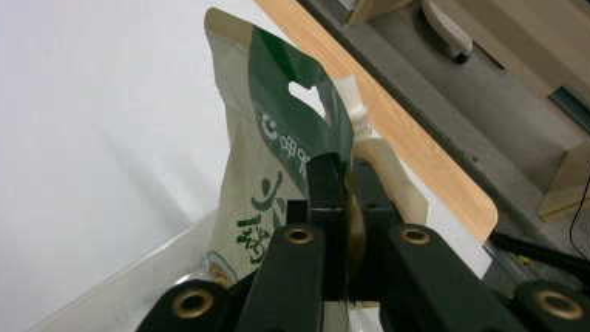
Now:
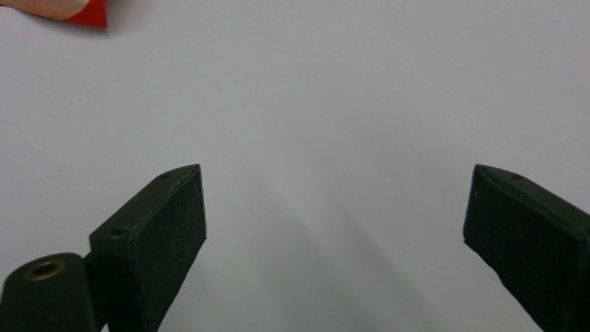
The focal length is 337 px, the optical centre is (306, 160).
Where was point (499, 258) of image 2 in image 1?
on the gripper
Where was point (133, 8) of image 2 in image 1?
out of view
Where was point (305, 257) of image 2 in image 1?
out of view
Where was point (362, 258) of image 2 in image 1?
out of view
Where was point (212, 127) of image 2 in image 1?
out of view
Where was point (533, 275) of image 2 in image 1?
on the gripper
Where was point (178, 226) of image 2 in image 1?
on the gripper
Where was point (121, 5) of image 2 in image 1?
out of view
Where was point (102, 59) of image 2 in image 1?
out of view
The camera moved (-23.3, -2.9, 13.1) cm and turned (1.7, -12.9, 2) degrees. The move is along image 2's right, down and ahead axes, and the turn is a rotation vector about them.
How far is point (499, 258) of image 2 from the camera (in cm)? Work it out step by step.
Match in image 1: it moves with the camera, so can't triangulate
Depth by eye: about 8.4 cm
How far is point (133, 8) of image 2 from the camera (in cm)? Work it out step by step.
Match in image 1: out of view, so can't triangulate
Depth by eye: about 19.6 cm
